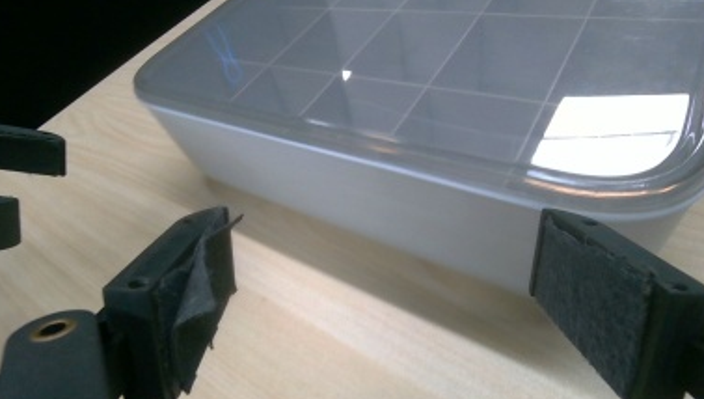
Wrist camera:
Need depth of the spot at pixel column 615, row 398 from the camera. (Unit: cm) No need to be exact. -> 17 cm.
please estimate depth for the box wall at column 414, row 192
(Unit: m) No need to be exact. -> 0.18 m.
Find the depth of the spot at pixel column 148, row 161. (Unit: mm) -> 348 mm.
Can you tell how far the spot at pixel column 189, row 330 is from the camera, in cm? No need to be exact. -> 7 cm.
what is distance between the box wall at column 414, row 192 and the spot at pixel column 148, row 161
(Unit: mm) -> 269 mm.
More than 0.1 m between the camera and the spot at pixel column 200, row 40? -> Yes.
